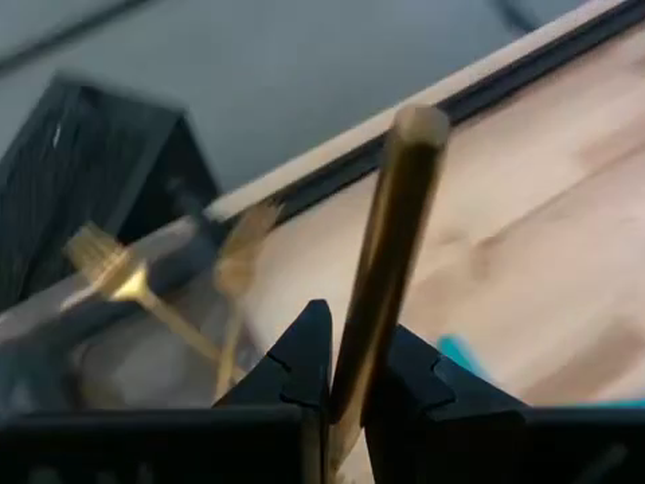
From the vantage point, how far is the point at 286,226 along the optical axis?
1.146 feet

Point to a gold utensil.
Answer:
(384, 256)

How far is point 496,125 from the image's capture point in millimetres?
387

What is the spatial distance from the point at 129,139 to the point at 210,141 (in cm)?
66.5

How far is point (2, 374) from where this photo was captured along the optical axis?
27.6cm

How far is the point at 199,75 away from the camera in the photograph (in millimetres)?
1416

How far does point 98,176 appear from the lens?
65.6 cm

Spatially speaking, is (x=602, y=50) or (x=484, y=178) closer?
(x=484, y=178)

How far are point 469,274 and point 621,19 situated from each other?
294 mm

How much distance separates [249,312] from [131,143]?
1.575 feet

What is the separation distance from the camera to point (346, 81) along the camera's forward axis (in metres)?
1.407

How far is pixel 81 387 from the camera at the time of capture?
11.72 inches

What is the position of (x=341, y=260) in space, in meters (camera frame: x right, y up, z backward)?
(0.015, -0.014, -0.341)

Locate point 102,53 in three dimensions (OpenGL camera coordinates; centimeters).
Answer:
(-75.2, 64.5, -144.7)

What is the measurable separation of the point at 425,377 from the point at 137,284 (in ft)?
0.719

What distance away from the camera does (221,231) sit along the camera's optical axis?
32.6 centimetres

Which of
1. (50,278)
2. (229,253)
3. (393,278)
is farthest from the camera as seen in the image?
(50,278)

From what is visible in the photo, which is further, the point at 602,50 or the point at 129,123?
the point at 129,123
